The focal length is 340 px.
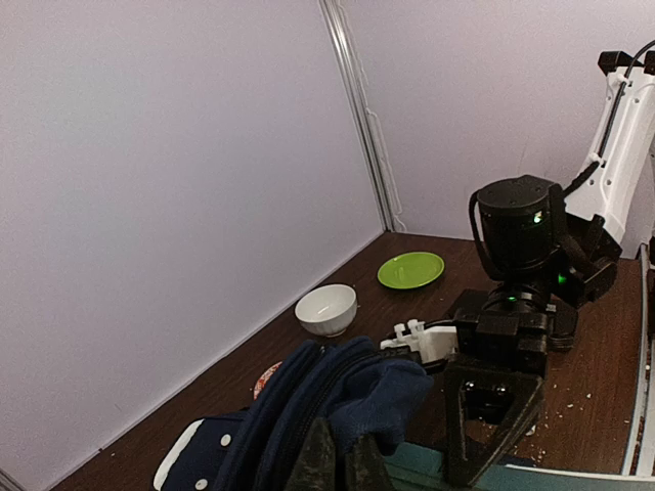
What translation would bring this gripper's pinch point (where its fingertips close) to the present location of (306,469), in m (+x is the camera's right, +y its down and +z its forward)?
(-0.008, -0.005, -0.026)

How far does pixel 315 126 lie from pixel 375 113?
199 mm

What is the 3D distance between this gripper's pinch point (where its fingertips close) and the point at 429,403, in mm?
409

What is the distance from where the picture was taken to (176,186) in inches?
23.73

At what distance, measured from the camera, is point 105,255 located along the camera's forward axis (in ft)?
1.701

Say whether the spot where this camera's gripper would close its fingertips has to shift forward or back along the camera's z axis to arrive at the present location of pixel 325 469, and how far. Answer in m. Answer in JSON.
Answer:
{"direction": "back", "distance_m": 0.025}

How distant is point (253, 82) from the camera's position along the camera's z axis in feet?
2.256

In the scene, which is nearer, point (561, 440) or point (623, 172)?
point (623, 172)

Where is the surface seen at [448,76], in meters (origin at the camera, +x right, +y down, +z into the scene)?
(0.269, -0.430, 0.718)

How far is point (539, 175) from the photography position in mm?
693

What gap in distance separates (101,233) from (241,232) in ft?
0.968

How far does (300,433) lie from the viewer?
0.109m

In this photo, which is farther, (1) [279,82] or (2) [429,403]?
(1) [279,82]

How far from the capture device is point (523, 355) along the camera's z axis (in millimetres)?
180

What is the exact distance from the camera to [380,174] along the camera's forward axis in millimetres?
1004

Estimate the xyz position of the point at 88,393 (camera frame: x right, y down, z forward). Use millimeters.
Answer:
(-467, 259, 499)

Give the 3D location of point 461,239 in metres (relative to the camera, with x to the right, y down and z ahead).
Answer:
(0.322, -0.042, 0.849)

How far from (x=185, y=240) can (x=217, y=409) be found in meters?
0.325

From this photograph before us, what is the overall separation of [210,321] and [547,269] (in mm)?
632

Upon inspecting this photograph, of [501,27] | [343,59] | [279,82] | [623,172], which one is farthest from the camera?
[343,59]

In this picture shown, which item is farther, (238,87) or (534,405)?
(238,87)

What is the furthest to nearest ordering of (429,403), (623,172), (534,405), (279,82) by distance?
(279,82) → (429,403) → (623,172) → (534,405)

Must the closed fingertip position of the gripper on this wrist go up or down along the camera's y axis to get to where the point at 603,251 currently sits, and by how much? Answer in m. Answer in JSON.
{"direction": "up", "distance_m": 0.057}

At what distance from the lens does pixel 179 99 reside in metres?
0.578

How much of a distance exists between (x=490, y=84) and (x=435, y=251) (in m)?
0.429

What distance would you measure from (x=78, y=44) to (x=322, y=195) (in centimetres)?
66.5

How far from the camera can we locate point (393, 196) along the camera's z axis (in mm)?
1035
